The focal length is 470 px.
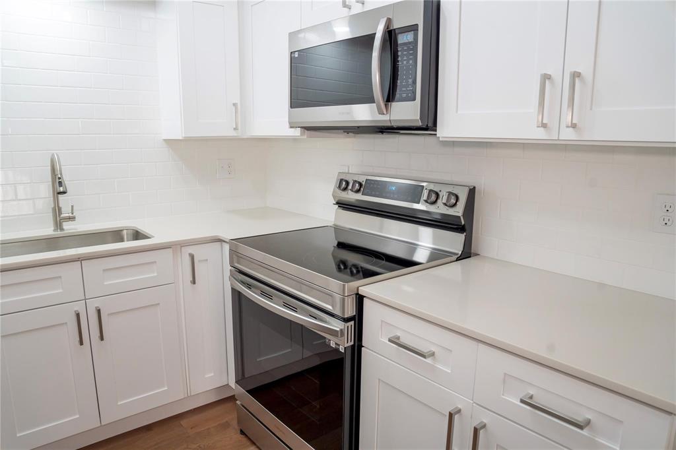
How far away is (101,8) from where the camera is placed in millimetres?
2297

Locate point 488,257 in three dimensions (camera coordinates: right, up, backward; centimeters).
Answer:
(58, -12, -181)

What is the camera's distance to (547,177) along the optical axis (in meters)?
1.60

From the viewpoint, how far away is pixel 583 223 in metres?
1.53

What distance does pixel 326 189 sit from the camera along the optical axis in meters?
2.54

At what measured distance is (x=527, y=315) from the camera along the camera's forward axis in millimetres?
1244

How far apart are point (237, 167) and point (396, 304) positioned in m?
1.81

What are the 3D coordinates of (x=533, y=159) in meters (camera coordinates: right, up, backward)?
(0.68, 0.23, -1.63)

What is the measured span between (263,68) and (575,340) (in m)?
1.84

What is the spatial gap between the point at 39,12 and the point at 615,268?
2582mm

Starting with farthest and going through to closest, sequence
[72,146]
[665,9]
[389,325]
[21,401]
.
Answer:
[72,146]
[21,401]
[389,325]
[665,9]

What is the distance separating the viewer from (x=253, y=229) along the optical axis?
91.4 inches

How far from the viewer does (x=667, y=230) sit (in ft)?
4.42

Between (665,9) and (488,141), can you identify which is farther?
(488,141)

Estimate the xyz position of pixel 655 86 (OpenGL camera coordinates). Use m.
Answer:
(0.74, 0.32, -1.08)

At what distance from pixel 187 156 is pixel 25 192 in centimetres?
80

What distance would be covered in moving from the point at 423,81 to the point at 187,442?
6.07 ft

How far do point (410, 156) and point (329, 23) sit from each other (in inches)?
25.4

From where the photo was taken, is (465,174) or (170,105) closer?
(465,174)

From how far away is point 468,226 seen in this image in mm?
1778

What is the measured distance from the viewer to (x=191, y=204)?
2713 mm

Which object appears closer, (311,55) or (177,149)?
(311,55)

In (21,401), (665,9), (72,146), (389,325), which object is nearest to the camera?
(665,9)
